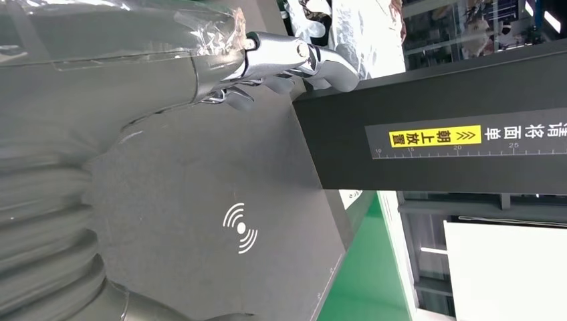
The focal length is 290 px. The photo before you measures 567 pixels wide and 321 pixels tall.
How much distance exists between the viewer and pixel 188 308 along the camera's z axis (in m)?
0.226
